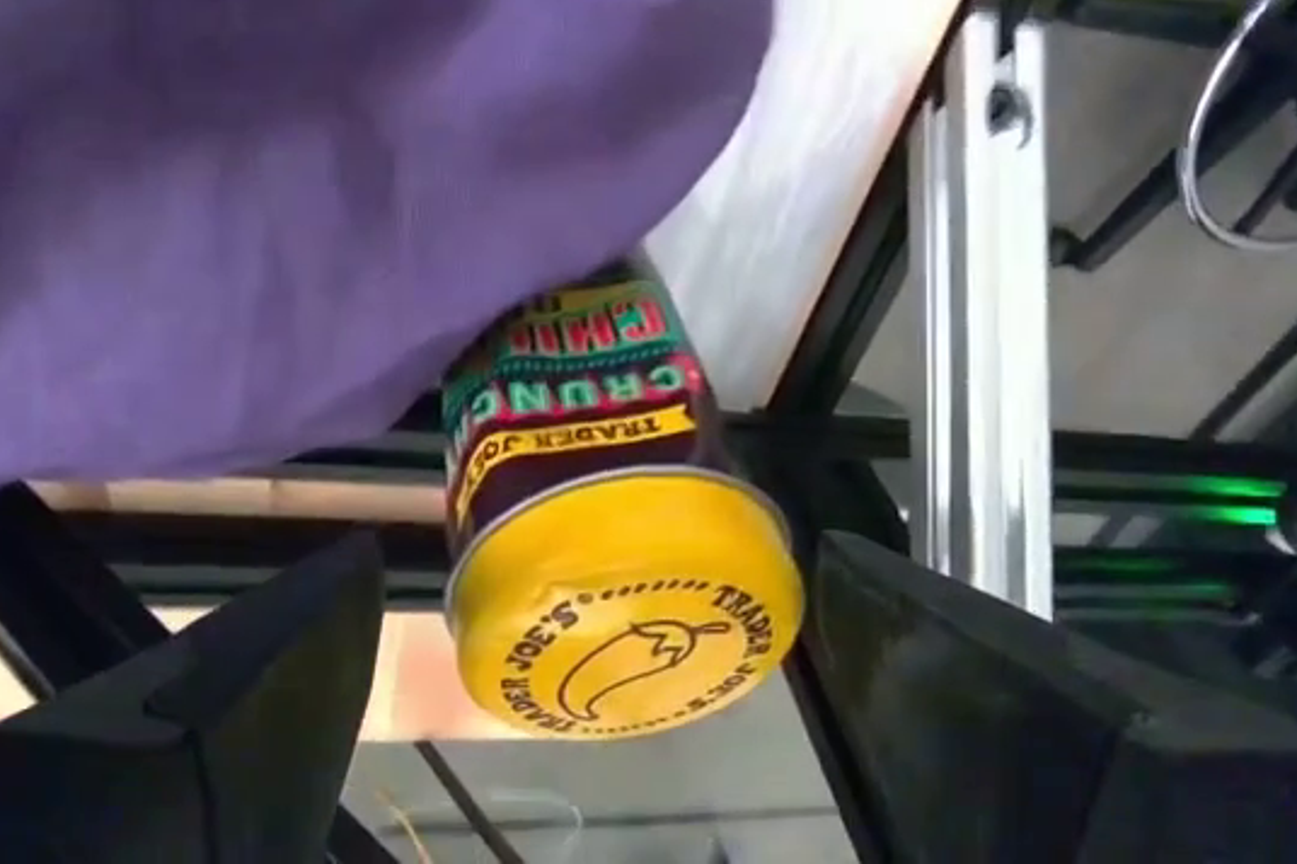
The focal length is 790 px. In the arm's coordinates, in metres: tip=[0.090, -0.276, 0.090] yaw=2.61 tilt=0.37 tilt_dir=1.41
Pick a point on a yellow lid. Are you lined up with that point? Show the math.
Yellow lid: at (623, 628)
Spot straight below the gripper: (607, 570)
Gap right in the image ≈ 0.003 m
Gap up in the image ≈ -0.012 m
Image right, in the arm's axes = (cos(yaw), sin(yaw)) = (cos(2.61), sin(2.61)) = (-0.862, 0.507)
Image up, in the arm's axes = (-sin(yaw), cos(yaw)) = (-0.507, -0.862)
Move = gap right * image right + gap up * image up = 0.003 * (-0.862, 0.507) + (-0.012) * (-0.507, -0.862) = (0.003, 0.012) m
Goal = tip + move = (0.090, -0.276) + (0.003, 0.012) = (0.093, -0.264) m
Length of the move = sqrt(0.003^2 + 0.012^2) = 0.012 m
Lined up (within 0.02 m)? 0.012 < 0.02, so yes
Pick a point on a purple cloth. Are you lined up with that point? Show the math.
Purple cloth: at (214, 211)
Spot straight below the gripper: (607, 570)
Gap right in the image ≈ -0.050 m
Gap up in the image ≈ 0.038 m
Image right, in the arm's axes = (cos(yaw), sin(yaw)) = (cos(2.61), sin(2.61)) = (-0.862, 0.507)
Image up, in the arm's axes = (-sin(yaw), cos(yaw)) = (-0.507, -0.862)
Move = gap right * image right + gap up * image up = -0.050 * (-0.862, 0.507) + 0.038 * (-0.507, -0.862) = (0.024, -0.058) m
Goal = tip + move = (0.090, -0.276) + (0.024, -0.058) = (0.114, -0.334) m
Length of the move = sqrt(0.024^2 + (-0.058)^2) = 0.063 m
Lined up (within 0.02 m)? 0.063 >= 0.02, so no
